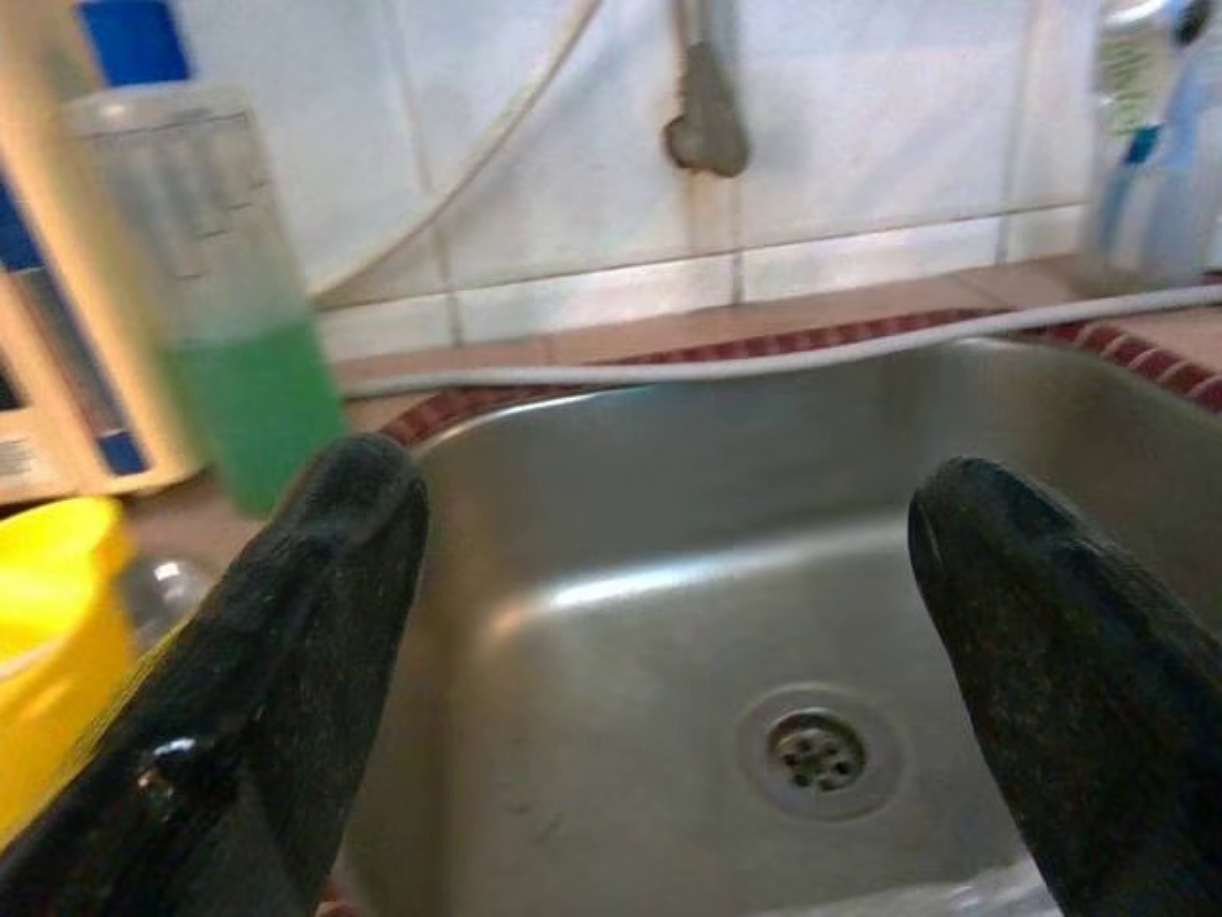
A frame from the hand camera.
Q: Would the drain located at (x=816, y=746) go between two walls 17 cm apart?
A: Yes
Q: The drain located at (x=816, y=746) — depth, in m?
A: Approx. 0.406 m
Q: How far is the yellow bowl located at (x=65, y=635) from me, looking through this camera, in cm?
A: Approx. 19.1 cm
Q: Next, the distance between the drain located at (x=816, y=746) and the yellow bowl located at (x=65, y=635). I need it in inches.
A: Approx. 13.6 in
